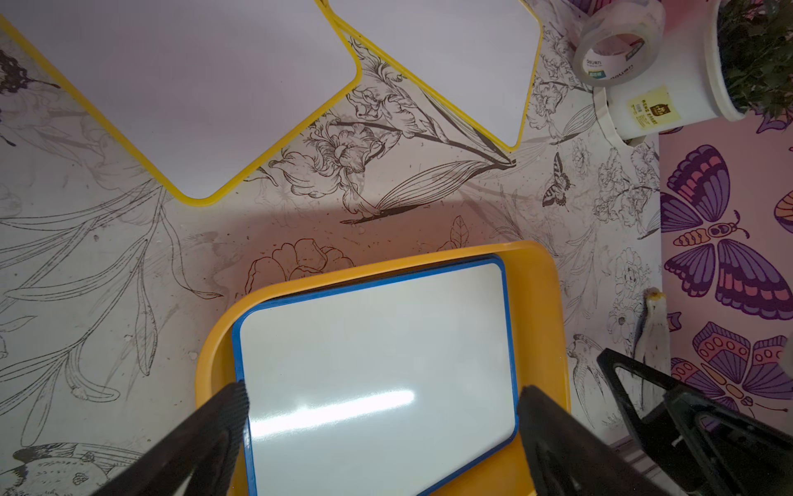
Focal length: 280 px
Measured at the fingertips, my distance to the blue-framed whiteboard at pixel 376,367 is 18.2 centimetres.
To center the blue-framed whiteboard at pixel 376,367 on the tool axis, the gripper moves 0.7 centimetres to the left and 13.2 centimetres down.
